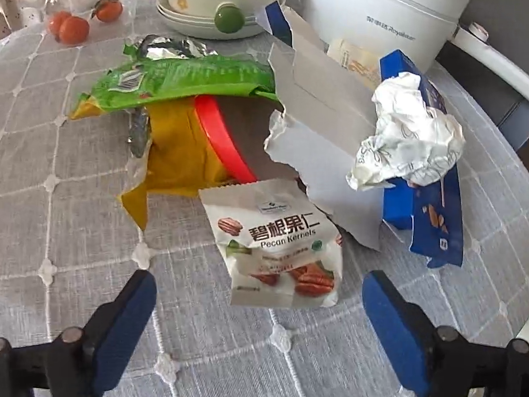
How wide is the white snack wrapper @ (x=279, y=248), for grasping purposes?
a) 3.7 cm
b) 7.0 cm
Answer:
b)
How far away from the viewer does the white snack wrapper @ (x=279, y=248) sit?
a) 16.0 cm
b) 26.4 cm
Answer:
a)
